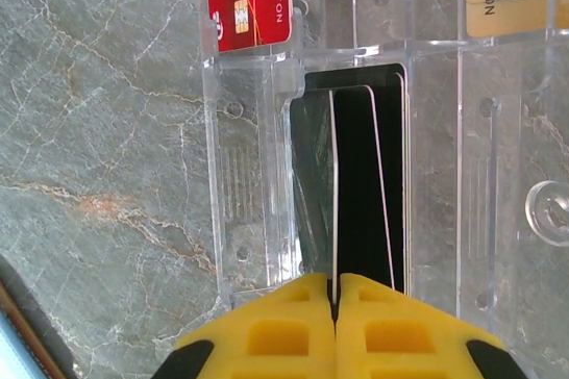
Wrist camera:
The range from the camera to the black card at [365, 176] is 4 inches.
